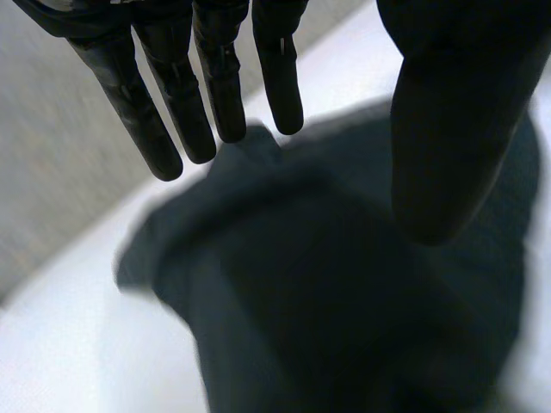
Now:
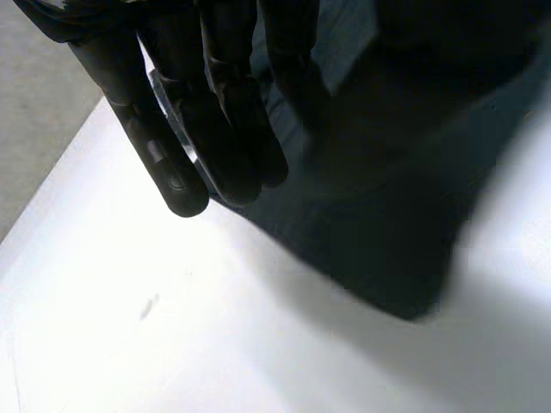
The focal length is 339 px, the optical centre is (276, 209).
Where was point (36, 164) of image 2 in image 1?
[94, 208]
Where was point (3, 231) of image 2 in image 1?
[42, 263]
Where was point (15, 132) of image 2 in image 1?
[86, 175]
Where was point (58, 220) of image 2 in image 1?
[86, 277]
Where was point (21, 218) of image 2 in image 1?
[61, 256]
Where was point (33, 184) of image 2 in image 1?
[84, 226]
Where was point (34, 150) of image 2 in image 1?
[97, 194]
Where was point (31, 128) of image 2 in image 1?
[101, 175]
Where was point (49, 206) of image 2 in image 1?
[87, 256]
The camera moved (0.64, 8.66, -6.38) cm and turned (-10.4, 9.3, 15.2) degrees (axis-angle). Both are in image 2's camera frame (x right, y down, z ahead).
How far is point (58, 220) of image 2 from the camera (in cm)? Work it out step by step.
Same point in image 1: (86, 277)
Lens distortion: small
Without the rotation = (86, 277) rotated by (10.4, -9.3, -15.2) degrees = (34, 277)
Shift in y = 277 - 220 = 57 px
Pixels from centre = 277 - 209 = 68 px
Depth = (focal length * move down - pixels from centre * move ahead) / shift = (339 * 8.66 - 68 * (-6.38)) / 57 = (2935.74 - (-433.84)) / 57 = 3369.58 / 57 = 59.1 cm
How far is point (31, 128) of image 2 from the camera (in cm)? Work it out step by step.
Same point in image 1: (101, 175)
Lens distortion: small
Without the rotation = (101, 175) rotated by (10.4, -9.3, -15.2) degrees = (7, 167)
Shift in y = 167 - 128 = 39 px
Pixels from centre = 167 - 209 = -42 px
Depth = (focal length * move down - pixels from centre * move ahead) / shift = (339 * 8.66 - (-42) * (-6.38)) / 39 = (2935.74 - 267.96) / 39 = 2667.78 / 39 = 68.4 cm
